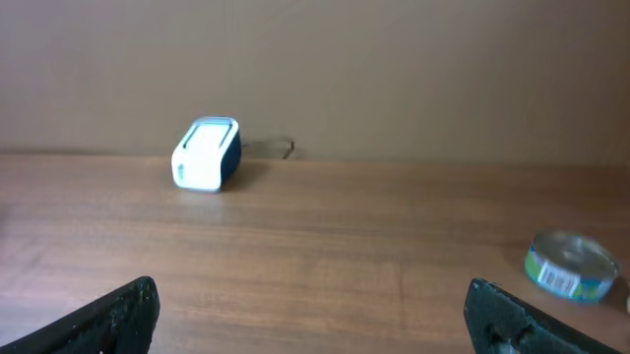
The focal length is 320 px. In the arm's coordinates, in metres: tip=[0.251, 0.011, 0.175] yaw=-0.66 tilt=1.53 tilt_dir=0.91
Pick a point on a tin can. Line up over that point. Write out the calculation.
Tin can: at (570, 265)
Where the gripper would land: below the picture
Offset right in the picture ≈ 0.263 m
Offset up in the picture ≈ 0.184 m
Picture right, in the arm's axes = (cos(yaw), sin(yaw)) = (cos(-0.66), sin(-0.66)) = (0.790, -0.613)
Picture up, in the arm's axes = (-sin(yaw), cos(yaw)) = (0.613, 0.790)
Move = offset right × picture right + offset up × picture up = 0.263 × (0.790, -0.613) + 0.184 × (0.613, 0.790) = (0.321, -0.016) m
Target = tip + move = (0.251, 0.011) + (0.321, -0.016) = (0.572, -0.005) m
Length of the move = √(0.321² + (-0.016)²) = 0.321 m
Lined up before the move (within 0.02 m)? 0.321 ≥ 0.02, so no
